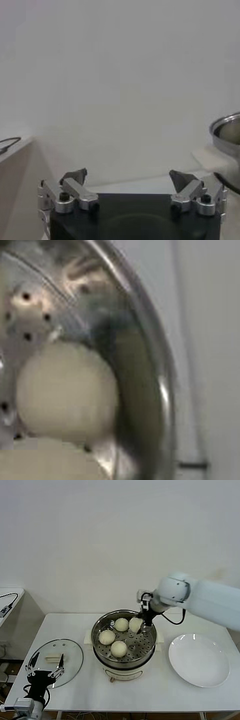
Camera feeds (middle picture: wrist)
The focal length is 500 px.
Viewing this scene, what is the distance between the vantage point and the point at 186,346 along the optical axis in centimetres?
64.6

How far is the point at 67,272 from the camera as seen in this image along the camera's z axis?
36.8 cm

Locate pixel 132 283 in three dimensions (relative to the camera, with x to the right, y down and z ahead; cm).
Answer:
(0.6, -5.1, 35.6)

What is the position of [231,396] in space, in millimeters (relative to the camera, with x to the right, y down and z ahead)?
(120, 42, 590)

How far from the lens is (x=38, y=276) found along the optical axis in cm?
37.4

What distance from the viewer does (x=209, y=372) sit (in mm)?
622

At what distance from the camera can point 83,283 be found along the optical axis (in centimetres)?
36.7

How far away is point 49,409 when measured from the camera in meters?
0.34

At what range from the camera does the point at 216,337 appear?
61.9 cm

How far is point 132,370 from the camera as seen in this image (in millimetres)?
355

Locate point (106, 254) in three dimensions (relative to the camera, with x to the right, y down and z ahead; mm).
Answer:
(-11, -71, 354)

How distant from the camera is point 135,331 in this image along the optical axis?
13.98 inches
